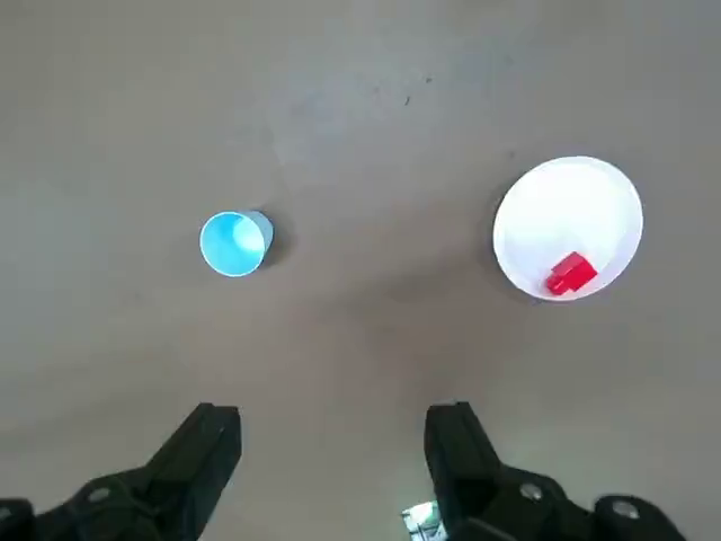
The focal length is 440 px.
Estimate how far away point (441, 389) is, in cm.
63.8
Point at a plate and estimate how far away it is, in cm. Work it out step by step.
Location: (585, 191)
Opposite edges: (513, 283), (622, 174)
Size in the image = √((622 − 513)² + (283 − 174)²) = 154 px
Actual size ≈ 18.6 cm
Distance = focal length × actual size ÷ size in the image = 440 × 18.6 ÷ 154 = 53.1 cm
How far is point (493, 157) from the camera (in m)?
0.543
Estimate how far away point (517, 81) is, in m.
0.517
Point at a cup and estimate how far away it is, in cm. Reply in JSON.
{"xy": [234, 245], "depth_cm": 56.0}
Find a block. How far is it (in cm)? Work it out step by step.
Location: (571, 275)
Opposite edges: (549, 294), (587, 261)
Size in the image = √((587 − 549)² + (294 − 261)²) = 50 px
Actual size ≈ 6.2 cm
Distance = focal length × actual size ÷ size in the image = 440 × 6.2 ÷ 50 = 54.6 cm
